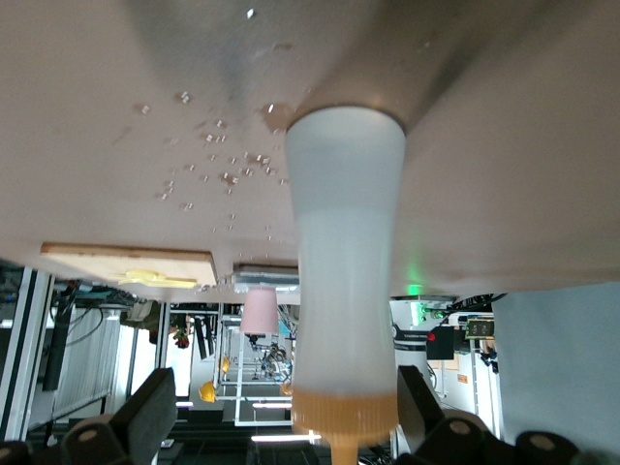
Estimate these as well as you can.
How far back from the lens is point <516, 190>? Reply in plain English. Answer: From the lens, point <516, 190> is about 12.0 in away.
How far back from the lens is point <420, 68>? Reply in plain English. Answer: From the lens, point <420, 68> is about 6.5 in away.
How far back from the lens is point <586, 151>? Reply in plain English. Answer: From the lens, point <586, 151> is about 9.3 in away.
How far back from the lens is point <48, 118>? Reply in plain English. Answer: From the lens, point <48, 118> is about 8.3 in away.
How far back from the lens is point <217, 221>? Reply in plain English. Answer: From the lens, point <217, 221> is about 16.3 in away.
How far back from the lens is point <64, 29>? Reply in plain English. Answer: From the lens, point <64, 29> is about 5.7 in away.
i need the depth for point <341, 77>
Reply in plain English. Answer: Point <341, 77> lies at roughly 6.8 in from the camera.
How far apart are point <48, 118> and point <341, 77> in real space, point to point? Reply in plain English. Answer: The Euclidean distance from point <48, 118> to point <341, 77> measures 6.6 in.
